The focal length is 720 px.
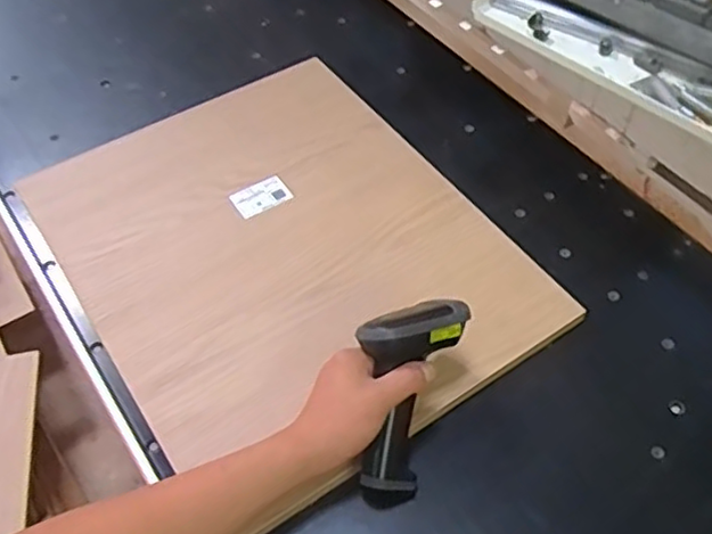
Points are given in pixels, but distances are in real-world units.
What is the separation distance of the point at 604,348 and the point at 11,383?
117.3 cm

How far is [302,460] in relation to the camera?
0.548 meters

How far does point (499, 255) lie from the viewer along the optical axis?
0.747 metres

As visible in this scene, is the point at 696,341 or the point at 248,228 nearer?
the point at 696,341

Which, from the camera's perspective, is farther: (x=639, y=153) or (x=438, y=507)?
(x=639, y=153)

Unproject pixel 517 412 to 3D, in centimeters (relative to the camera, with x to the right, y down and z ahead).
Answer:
(15.0, 13.5, 65.8)

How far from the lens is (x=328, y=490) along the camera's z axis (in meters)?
0.617

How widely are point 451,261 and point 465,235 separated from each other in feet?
0.129

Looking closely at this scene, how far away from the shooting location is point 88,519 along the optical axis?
18.66 inches

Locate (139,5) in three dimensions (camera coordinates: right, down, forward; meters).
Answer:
(-0.330, -0.399, 1.109)

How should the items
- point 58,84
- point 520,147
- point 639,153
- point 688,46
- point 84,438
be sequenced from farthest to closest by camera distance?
1. point 84,438
2. point 639,153
3. point 58,84
4. point 520,147
5. point 688,46

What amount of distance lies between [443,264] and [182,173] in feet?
1.071

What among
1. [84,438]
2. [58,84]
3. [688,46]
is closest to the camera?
[688,46]

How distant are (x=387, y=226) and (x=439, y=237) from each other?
5.8 centimetres

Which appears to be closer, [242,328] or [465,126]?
[242,328]

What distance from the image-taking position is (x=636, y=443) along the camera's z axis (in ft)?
2.095

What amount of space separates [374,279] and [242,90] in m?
0.358

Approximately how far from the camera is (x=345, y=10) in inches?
42.52

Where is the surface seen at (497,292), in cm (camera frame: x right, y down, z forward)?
(14.3, 2.5, 71.8)

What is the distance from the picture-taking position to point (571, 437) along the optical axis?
0.641m

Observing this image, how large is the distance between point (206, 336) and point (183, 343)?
22mm

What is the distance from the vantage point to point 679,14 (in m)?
0.621

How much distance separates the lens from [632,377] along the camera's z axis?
0.680 meters
